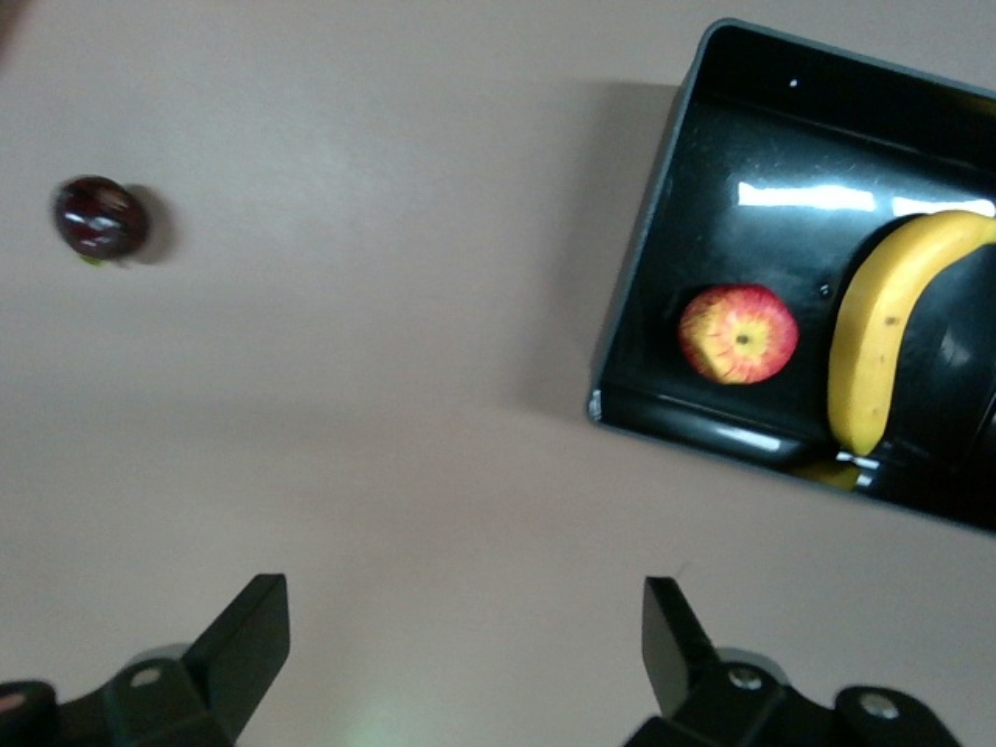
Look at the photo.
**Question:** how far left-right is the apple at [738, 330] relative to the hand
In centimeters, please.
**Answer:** Right 16.4 cm

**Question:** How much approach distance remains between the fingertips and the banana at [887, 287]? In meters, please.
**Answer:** 0.253 m

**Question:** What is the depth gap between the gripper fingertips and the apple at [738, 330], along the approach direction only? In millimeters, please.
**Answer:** 237 mm

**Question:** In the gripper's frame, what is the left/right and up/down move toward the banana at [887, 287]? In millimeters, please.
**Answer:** Right 272 mm, then up 104 mm

